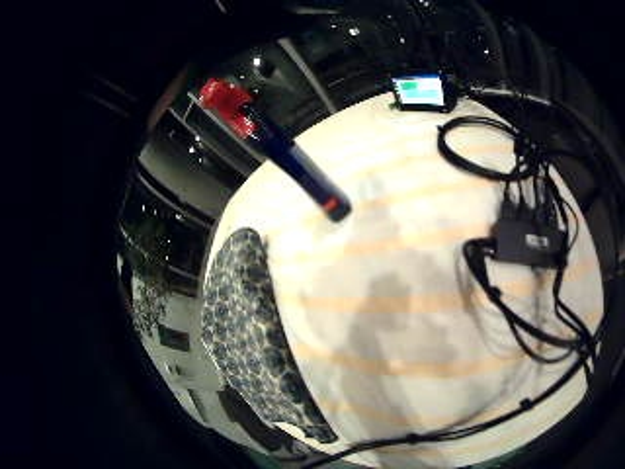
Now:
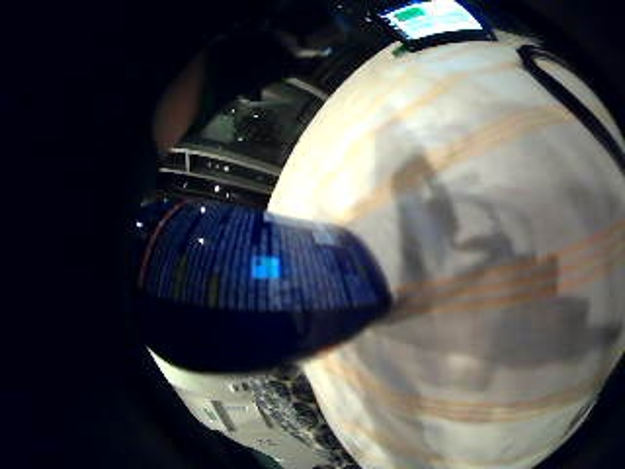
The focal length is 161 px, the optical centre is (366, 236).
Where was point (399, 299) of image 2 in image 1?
[354, 208]
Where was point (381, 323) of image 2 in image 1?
[343, 219]
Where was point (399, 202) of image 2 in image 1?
[362, 176]
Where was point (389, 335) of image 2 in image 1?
[346, 223]
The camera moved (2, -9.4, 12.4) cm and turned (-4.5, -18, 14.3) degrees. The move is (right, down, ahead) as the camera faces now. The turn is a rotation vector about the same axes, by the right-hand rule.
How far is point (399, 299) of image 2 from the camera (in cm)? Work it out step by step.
Match in image 1: (354, 208)
Lens distortion: small
Corrected for the turn = (354, 208) rotated by (4.5, 18, -14.3) degrees = (397, 192)
Parallax in y = 192 - 299 = -107 px
Pixels from centre = 192 - 236 = -44 px
Depth = (focal length · move down - pixels from centre · move ahead) / parallax = (161 · (-9.4) - (-44) · 12.4) / (-107) = (-1513.4 - (-545.6)) / (-107) = -967.8 / (-107) = 9.0 cm
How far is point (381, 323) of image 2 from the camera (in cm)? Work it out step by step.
Match in image 1: (343, 219)
Lens distortion: too large to triangulate
Estimated depth ≈ 9.0 cm
